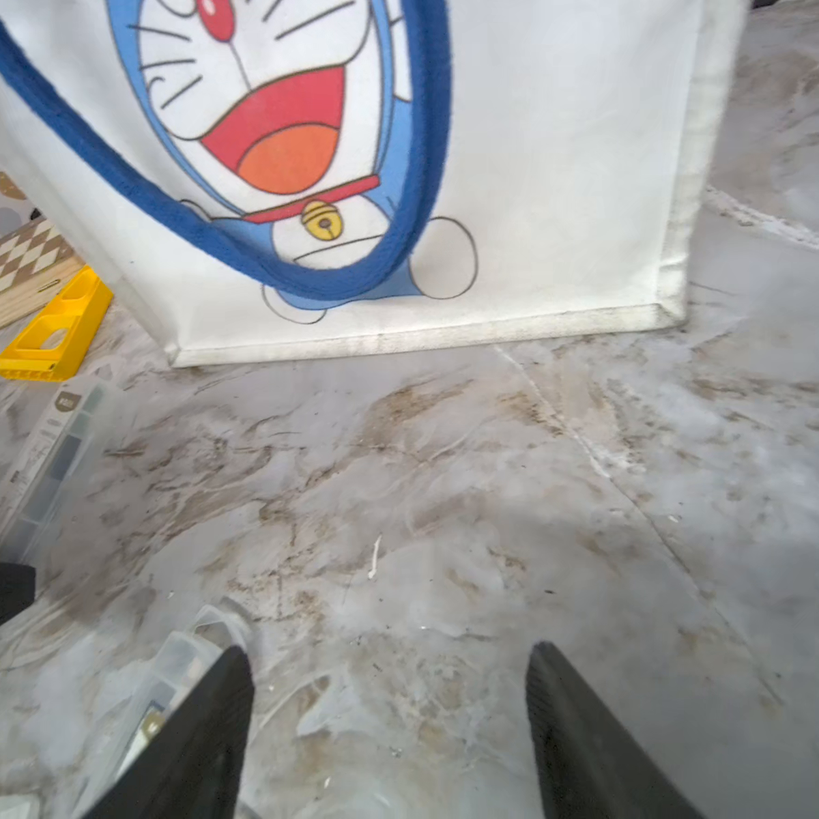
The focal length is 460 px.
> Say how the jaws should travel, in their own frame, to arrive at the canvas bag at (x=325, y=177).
left 0.029 metres / up 0.082 metres / forward 0.149 metres
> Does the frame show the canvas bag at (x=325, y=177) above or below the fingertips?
above
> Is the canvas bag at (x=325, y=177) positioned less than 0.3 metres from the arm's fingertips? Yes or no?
yes
